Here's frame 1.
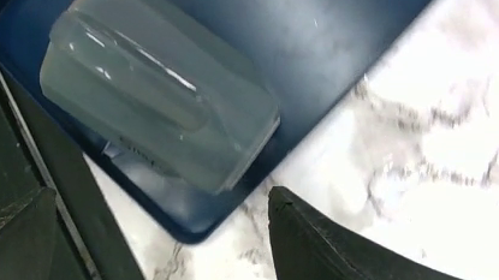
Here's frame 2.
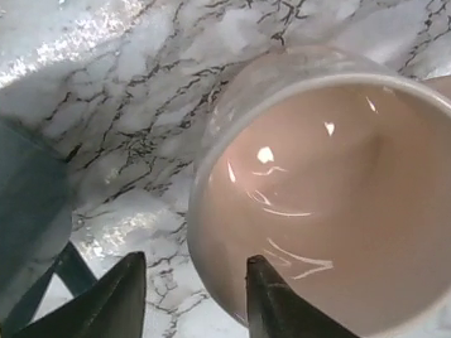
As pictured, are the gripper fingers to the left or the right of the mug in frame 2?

left

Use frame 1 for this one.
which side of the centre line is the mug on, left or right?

left

